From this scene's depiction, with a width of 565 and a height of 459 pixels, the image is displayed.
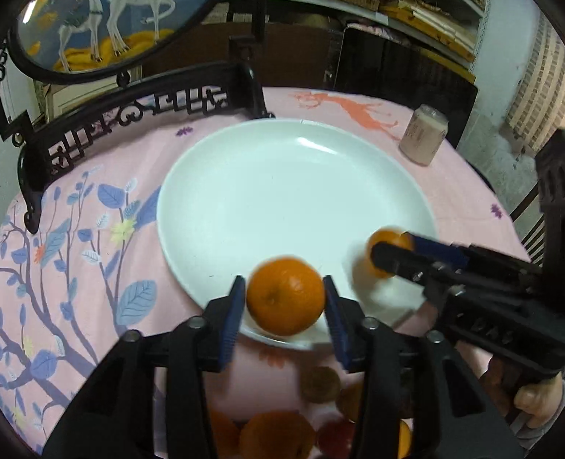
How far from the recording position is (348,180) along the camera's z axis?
0.241 metres

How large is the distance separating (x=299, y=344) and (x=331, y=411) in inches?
2.61

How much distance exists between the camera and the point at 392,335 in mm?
68

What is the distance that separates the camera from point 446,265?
0.298 feet

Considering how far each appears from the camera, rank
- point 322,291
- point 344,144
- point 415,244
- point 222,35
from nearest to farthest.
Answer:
point 322,291, point 415,244, point 344,144, point 222,35

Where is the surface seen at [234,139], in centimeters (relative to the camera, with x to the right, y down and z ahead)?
(-5.4, -10.0, 23.2)

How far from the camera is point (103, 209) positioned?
0.179 m

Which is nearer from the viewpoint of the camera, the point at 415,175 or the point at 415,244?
the point at 415,244

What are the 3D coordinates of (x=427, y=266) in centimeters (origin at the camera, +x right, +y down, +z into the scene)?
(7.7, 2.0, 9.9)

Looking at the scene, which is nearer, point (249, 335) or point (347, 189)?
point (249, 335)

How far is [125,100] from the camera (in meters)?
0.199

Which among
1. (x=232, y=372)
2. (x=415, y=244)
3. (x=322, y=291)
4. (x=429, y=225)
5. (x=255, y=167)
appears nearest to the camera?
(x=322, y=291)

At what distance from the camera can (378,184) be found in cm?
23.8

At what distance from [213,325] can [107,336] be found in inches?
4.77

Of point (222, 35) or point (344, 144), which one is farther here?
point (222, 35)

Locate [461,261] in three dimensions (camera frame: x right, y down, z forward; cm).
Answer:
(12.6, 2.4, 12.0)

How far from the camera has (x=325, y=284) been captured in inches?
4.33

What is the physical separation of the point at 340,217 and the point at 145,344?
0.624ft

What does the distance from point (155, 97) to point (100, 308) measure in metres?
0.262

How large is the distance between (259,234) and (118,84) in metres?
0.262

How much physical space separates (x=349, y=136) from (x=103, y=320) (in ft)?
1.055

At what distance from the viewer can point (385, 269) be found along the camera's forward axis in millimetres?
131

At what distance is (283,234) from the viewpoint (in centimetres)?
19.0
